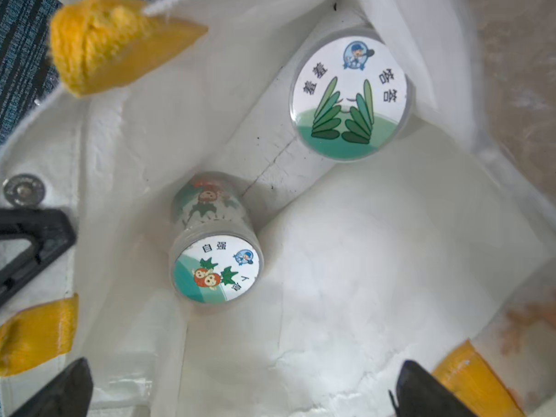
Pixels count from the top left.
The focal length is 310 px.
Any orange fruit lid jar in view?
yep

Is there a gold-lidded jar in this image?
nope

how far do the fingers have to go forward to get to the green leaf lid jar
Answer "null" if you can't see it.
Roughly 6.1 inches ahead of the tips.

